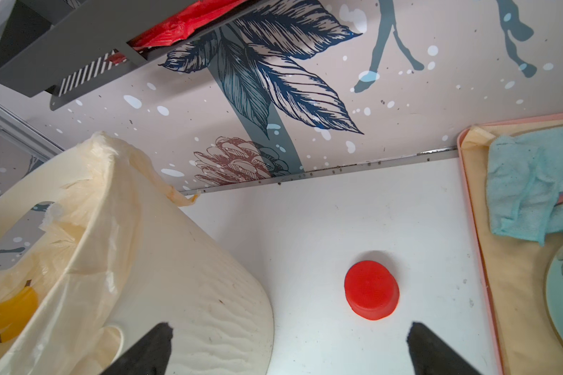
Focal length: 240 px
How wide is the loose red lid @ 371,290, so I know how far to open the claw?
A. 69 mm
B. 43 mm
A.
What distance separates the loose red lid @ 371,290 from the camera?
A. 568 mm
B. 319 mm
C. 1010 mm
B.
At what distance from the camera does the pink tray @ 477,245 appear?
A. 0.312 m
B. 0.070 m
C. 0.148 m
A.
